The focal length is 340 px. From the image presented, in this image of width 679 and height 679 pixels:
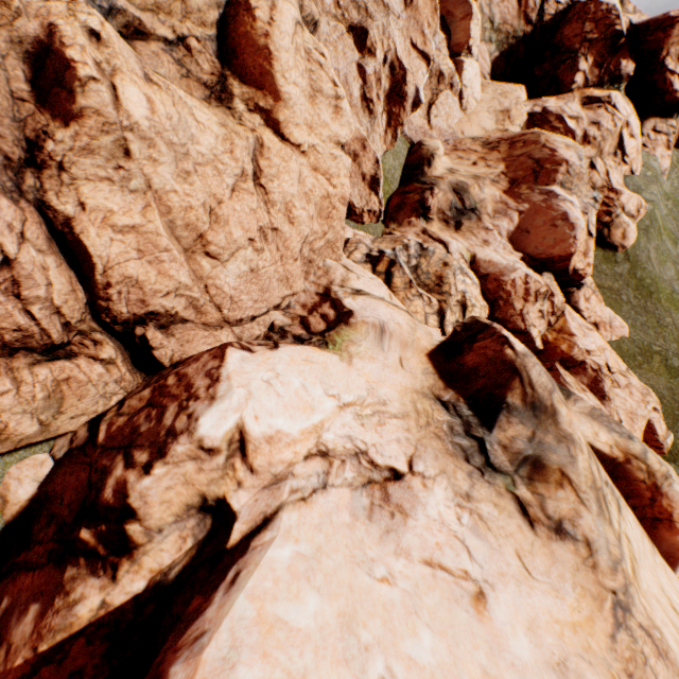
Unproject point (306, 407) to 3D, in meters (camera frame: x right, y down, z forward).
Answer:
(-0.57, 1.17, 5.79)

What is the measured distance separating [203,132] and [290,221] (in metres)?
2.28

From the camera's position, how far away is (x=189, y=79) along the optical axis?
22.0 feet

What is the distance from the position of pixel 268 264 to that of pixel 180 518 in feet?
16.6

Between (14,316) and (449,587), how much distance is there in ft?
24.3

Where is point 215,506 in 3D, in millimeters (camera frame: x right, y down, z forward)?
(-1711, 2313, 4699)

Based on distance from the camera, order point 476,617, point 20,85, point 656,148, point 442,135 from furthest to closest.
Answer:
point 656,148 → point 442,135 → point 20,85 → point 476,617

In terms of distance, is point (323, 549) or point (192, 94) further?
point (192, 94)

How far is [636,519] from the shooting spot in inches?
315

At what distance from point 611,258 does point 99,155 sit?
725 inches

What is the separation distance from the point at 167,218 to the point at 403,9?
10248 millimetres

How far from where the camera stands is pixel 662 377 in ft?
42.8

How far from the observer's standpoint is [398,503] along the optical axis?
552cm

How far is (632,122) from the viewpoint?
56.6 ft

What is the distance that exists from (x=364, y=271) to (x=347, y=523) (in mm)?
6304

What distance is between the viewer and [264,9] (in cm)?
659

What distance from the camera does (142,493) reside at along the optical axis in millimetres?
4359

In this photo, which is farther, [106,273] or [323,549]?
[106,273]

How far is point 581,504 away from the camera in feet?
20.7

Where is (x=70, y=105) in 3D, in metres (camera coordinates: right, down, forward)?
(-3.96, -3.45, 5.00)

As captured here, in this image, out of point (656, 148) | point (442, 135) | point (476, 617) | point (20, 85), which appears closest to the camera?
point (476, 617)

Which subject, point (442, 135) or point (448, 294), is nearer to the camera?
point (448, 294)

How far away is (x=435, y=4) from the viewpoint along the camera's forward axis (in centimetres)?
1060
